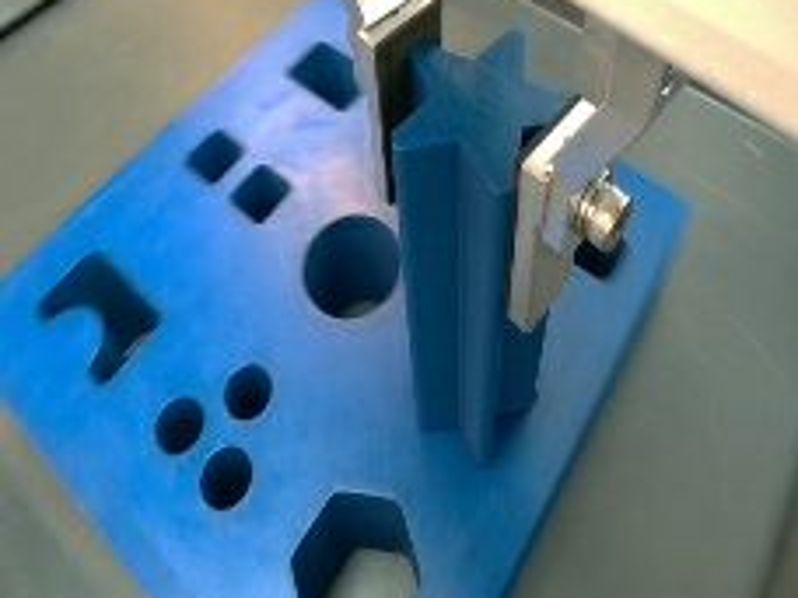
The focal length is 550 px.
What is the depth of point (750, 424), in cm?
25.5
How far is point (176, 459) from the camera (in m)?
0.199
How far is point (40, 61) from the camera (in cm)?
37.8
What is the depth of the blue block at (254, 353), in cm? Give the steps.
Physical span ≈ 23.0 cm
Edge pixels: (54, 236), (537, 519)
Span in pixels = √((537 - 54)² + (519 - 236)²) = 560 px
Depth = focal length · physical span / span in pixels = 550 · 23.0 / 560 = 22.6 cm
